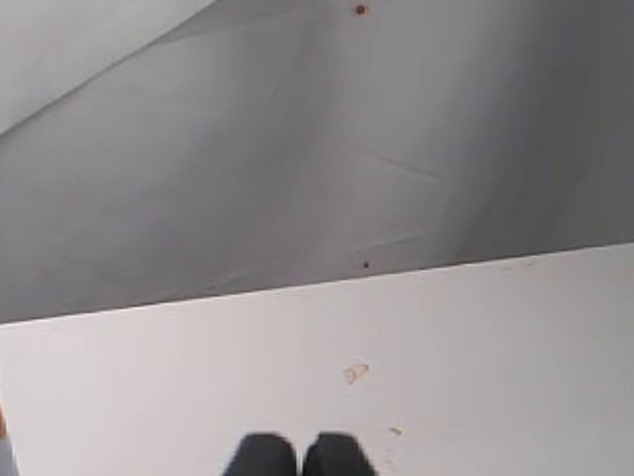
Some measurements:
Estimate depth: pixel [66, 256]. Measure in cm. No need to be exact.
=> 99 centimetres
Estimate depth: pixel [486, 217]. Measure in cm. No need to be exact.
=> 101 centimetres
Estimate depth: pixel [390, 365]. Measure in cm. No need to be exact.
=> 59 centimetres
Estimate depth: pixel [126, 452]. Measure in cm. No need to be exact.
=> 53 centimetres
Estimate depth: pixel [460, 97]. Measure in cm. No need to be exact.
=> 97 centimetres
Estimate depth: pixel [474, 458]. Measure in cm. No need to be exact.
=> 49 centimetres
